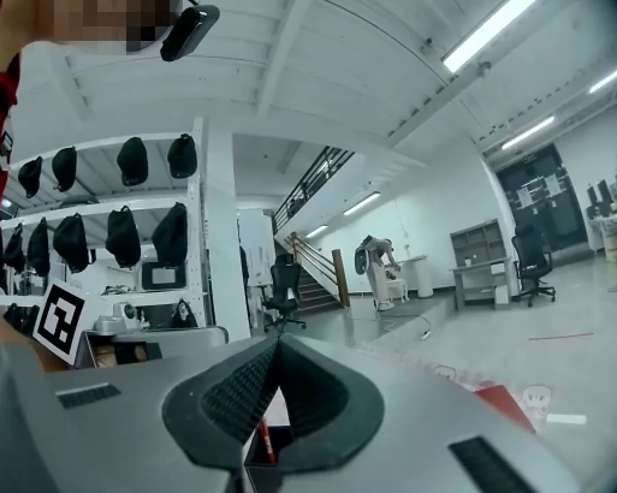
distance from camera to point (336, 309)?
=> 380.1 cm.
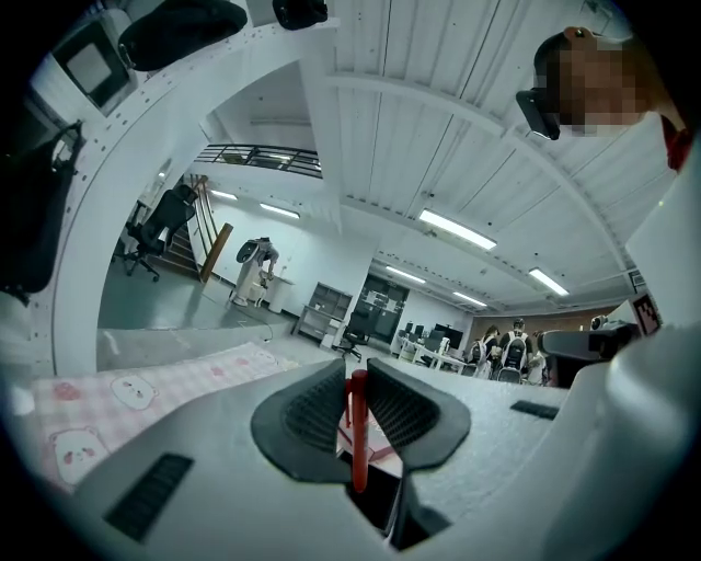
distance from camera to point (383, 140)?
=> 169.6 cm.
